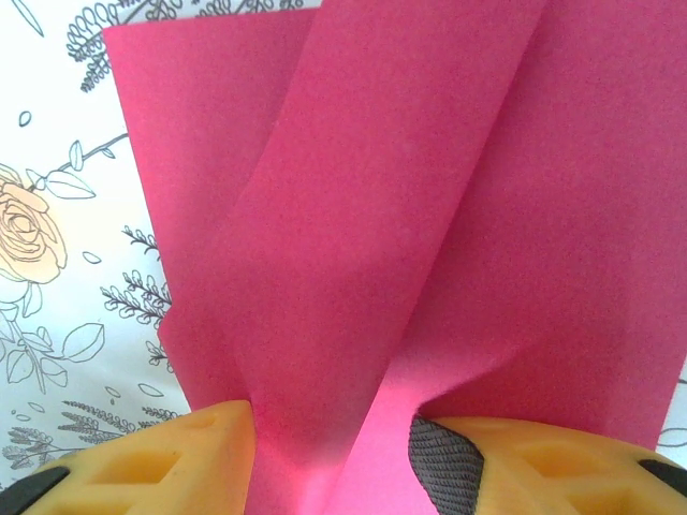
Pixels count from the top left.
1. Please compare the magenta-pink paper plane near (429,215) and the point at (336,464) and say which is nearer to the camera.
The magenta-pink paper plane near (429,215).
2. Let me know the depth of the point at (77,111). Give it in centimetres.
Approximately 7.7 centimetres.
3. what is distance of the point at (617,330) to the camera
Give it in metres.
Approximately 0.067 metres.
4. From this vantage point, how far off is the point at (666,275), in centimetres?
Approximately 6.1 centimetres.
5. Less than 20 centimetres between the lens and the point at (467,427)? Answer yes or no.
Yes.
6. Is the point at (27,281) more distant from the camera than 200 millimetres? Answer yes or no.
No.
